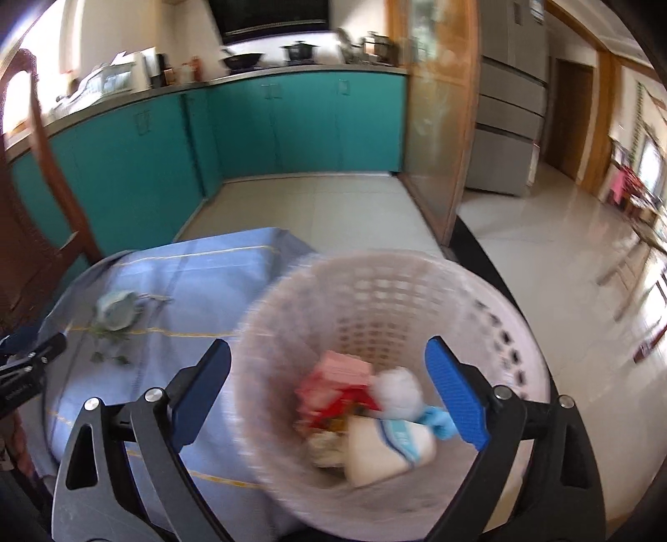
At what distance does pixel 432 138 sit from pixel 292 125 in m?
0.86

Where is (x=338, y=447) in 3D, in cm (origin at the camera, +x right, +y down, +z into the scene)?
(0.8, 19.3, 23.2)

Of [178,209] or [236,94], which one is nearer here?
[178,209]

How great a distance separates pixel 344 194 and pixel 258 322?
1.37 metres

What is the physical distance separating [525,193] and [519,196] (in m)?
0.09

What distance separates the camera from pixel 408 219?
50.17 inches

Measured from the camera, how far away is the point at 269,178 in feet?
5.50

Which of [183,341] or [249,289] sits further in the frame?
[249,289]

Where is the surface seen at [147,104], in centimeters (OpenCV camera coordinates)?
(-77.8, -70.3, 70.3)

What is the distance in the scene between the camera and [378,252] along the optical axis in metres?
0.28

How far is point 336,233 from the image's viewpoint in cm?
118.7

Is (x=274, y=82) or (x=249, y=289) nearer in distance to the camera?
(x=249, y=289)

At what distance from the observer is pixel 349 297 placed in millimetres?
297

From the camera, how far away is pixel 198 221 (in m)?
1.29

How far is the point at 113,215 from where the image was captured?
2.131 ft

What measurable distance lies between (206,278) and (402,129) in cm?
159.8

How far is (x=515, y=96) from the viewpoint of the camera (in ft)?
3.46

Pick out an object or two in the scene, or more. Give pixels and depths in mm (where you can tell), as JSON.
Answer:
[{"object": "basket", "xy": [375, 292], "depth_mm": 303}, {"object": "white cup", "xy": [387, 454], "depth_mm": 200}, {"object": "white tissue ball", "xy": [395, 388], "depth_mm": 254}, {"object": "red carton", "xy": [337, 384]}, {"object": "wad", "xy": [116, 310], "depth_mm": 240}]
